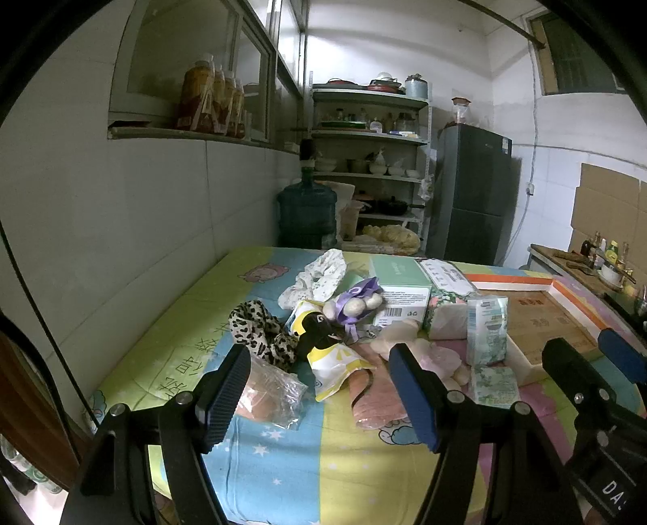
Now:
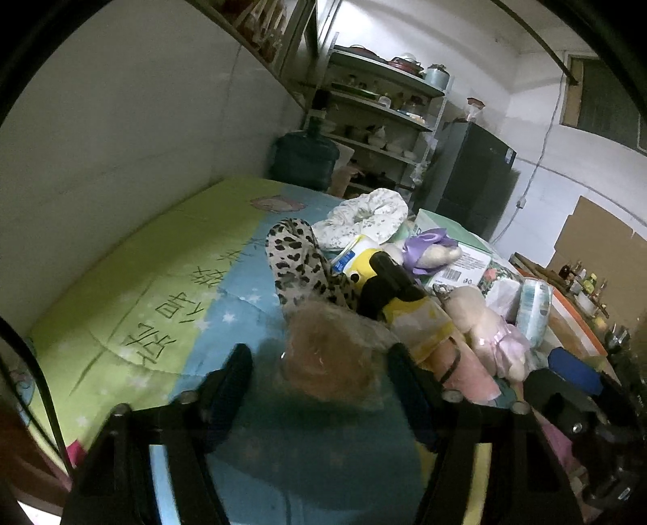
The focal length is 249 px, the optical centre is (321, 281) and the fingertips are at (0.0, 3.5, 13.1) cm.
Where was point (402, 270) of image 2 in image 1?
[324, 325]
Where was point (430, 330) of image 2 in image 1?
[338, 368]
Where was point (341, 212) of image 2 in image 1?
[302, 277]
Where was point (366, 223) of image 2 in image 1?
[314, 285]
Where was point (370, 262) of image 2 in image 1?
[302, 323]
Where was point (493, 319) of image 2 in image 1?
[418, 348]
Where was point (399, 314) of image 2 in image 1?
[316, 360]
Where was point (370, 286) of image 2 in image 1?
[302, 340]
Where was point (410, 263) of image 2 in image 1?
[338, 316]
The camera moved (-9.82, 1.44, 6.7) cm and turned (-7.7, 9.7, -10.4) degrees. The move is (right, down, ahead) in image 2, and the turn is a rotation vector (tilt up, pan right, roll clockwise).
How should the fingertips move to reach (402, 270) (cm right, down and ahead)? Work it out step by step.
Same point in image 1: (324, 325)
Lens distortion: small
With the camera's turn undone = (324, 325) rotated by (7.7, -9.7, 10.4) degrees = (277, 288)
Parallax in x = 277 - 402 = -125 px
Pixels from centre = 277 - 321 = -44 px
Depth = (focal length * move right - pixels from centre * move ahead) / parallax = (249 * (-9.82) - (-44) * 6.7) / (-125) = (-2445.18 - (-294.8)) / (-125) = -2150.38 / (-125) = 17.2 cm
Right of the camera: about 5.9 cm
Down from the camera: about -0.8 cm
Offset = (right, down, depth) - fingertips = (5.9, -0.8, 17.2) - (0.0, 3.5, 13.1) = (5.9, -4.3, 4.1) cm
Between the fingers? no
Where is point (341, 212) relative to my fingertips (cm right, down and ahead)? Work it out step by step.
Same point in image 1: (302, 277)
Lens distortion: small
With the camera's turn undone = (302, 277) rotated by (7.7, -9.7, 10.4) degrees = (262, 235)
Parallax in x = 262 - 341 = -79 px
Pixels from centre = 262 - 321 = -59 px
Depth = (focal length * move right - pixels from centre * move ahead) / parallax = (249 * (-9.82) - (-59) * 6.7) / (-79) = (-2445.18 - (-395.3)) / (-79) = -2049.88 / (-79) = 25.9 cm
Right of the camera: about 2.2 cm
Down from the camera: about -7.4 cm
Offset = (right, down, depth) - fingertips = (2.2, -7.4, 25.9) - (0.0, 3.5, 13.1) = (2.2, -10.9, 12.8) cm
Between the fingers? no
